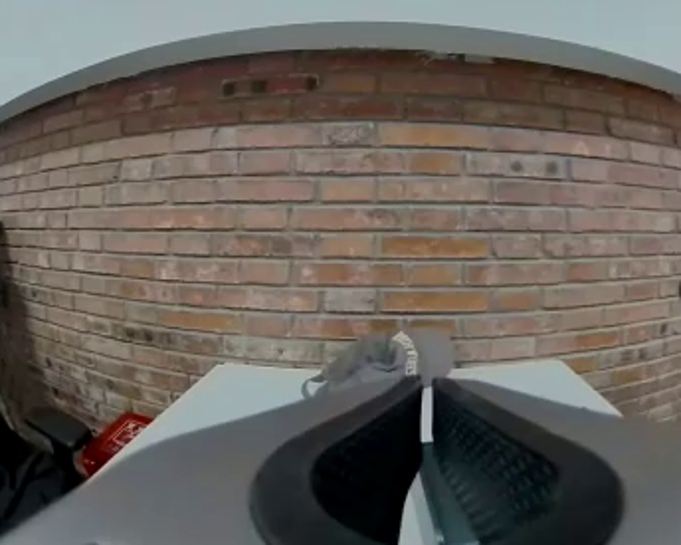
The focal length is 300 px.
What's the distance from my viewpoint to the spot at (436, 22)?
Around 38.2 cm.
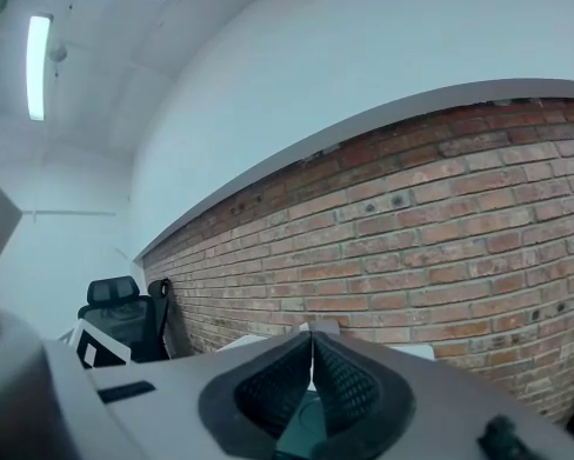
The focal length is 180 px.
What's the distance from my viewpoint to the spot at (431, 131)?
Around 40.0 cm.
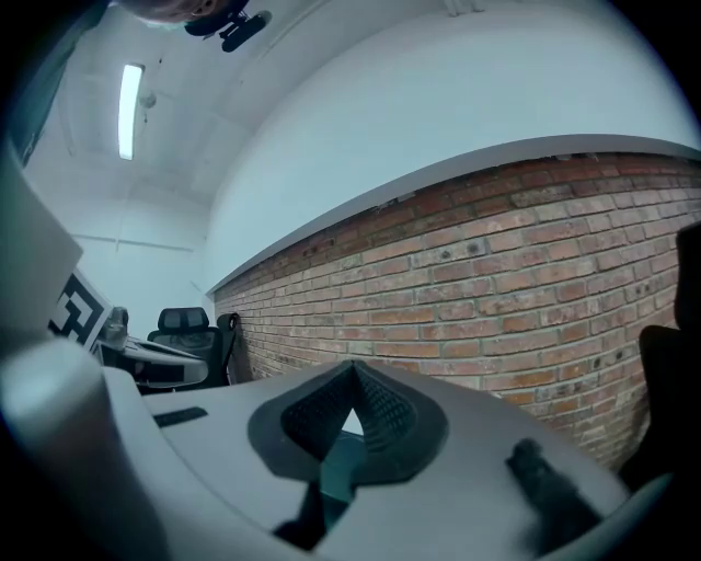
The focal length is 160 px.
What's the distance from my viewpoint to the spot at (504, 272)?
Around 37.7 cm.
